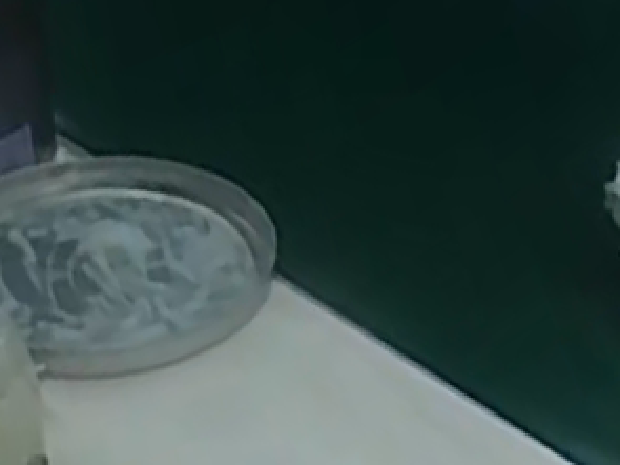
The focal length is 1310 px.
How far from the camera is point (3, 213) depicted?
0.524m

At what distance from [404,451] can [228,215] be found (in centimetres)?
17.0

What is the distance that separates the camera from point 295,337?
0.453 m

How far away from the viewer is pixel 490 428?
40.8cm

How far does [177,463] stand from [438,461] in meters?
0.080

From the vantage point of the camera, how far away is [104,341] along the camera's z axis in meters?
0.455

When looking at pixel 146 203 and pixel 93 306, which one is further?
pixel 146 203

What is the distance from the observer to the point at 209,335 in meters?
0.461

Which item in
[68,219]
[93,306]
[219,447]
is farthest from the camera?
[68,219]

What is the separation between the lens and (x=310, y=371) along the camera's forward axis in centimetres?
43.4

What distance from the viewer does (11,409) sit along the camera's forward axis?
378 mm

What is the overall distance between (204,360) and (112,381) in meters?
0.033

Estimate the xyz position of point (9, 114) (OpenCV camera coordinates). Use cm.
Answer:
(-12.5, -4.9, 55.0)

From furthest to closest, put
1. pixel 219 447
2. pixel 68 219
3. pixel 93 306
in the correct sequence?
pixel 68 219
pixel 93 306
pixel 219 447

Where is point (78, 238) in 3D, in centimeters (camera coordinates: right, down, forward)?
(-9.0, 0.3, 51.4)

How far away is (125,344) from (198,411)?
4.5 centimetres

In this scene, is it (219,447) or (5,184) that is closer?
(219,447)

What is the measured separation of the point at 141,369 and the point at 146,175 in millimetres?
124

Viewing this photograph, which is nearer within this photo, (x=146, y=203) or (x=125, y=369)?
(x=125, y=369)

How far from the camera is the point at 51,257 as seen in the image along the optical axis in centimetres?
50.3

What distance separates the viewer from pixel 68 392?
16.99 inches

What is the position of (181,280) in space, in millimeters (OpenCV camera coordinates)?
(-48, 18, 490)

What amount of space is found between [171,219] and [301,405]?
0.133 meters
